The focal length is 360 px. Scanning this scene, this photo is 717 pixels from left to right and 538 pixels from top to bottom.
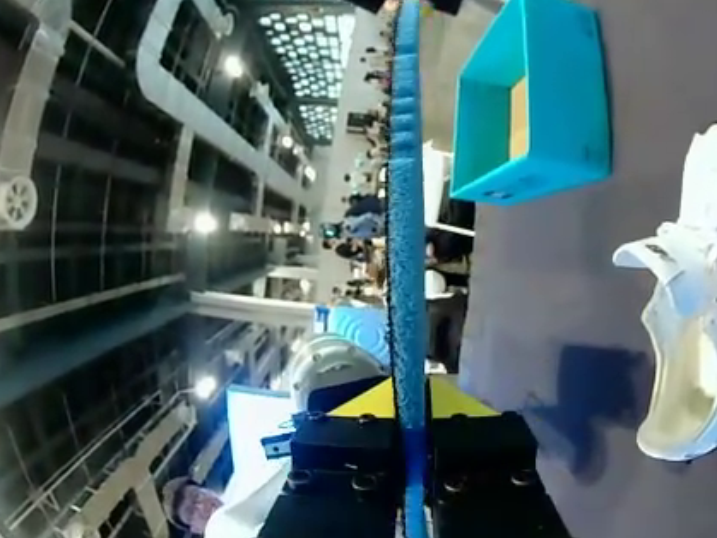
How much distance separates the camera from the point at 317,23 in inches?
251.68

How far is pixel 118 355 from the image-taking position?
4.736 meters

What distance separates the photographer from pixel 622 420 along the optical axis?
0.329 m

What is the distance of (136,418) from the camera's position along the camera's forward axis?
4989mm

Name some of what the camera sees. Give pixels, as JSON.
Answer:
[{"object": "insole", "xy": [404, 168]}]

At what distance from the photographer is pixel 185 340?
662.7cm

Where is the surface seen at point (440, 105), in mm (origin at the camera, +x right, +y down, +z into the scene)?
(1095, -2282, 4555)

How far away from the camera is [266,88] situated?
7.451 metres

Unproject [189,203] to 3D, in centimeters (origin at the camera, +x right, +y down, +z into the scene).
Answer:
(-335.0, -121.3, 641.5)

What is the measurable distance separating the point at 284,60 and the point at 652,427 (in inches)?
343.17

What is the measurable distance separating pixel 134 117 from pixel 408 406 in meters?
6.111

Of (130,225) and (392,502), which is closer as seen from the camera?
(392,502)

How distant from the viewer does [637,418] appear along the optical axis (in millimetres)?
303

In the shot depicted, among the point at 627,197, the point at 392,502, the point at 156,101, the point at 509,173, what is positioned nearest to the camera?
the point at 392,502

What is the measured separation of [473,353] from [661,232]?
0.765m

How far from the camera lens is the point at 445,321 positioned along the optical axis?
5.571ft

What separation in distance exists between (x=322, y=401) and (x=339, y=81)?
7.999m

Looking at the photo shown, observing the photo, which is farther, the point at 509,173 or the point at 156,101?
the point at 156,101
